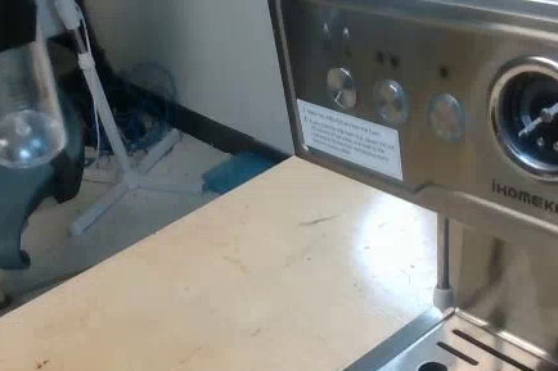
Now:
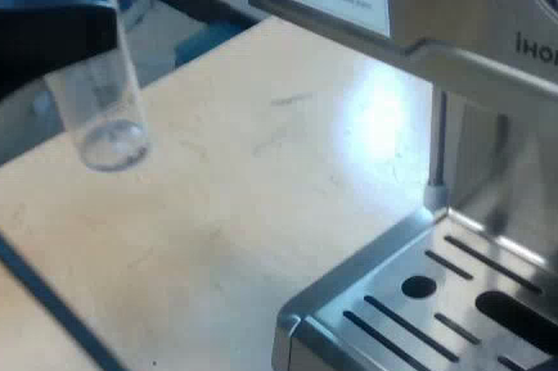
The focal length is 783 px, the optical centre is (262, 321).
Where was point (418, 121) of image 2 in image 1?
[427, 237]
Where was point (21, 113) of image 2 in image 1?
[60, 235]
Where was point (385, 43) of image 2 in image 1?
[398, 184]
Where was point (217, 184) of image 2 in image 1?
[256, 291]
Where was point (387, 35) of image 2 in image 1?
[400, 179]
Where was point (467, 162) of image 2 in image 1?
[468, 270]
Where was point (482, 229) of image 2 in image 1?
[485, 324]
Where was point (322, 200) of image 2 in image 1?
[347, 304]
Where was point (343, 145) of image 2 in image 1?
[364, 258]
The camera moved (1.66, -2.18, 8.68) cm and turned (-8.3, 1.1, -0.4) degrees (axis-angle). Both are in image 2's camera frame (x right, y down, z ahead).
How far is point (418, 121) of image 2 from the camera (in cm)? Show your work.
Same point in image 1: (427, 237)
Lens distortion: small
Without the rotation = (427, 237) rotated by (8.3, -1.1, 0.4) degrees = (416, 121)
Parallax in x = 416 - 418 = -2 px, too small to triangulate
Depth by eye: about 62.2 cm
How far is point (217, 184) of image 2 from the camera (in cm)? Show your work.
Same point in image 1: (256, 291)
Lens distortion: small
Without the rotation = (256, 291) rotated by (8.3, -1.1, 0.4) degrees = (241, 176)
Parallax in x = 241 - 217 = 24 px
Pixels from centre = 241 - 262 = -21 px
Depth = (focal length * move right - pixels from centre * move ahead) / parallax = (783 * 1.66 - (-21) * 8.68) / 24 = (1299.78 - (-182.28)) / 24 = 1482.06 / 24 = 61.8 cm
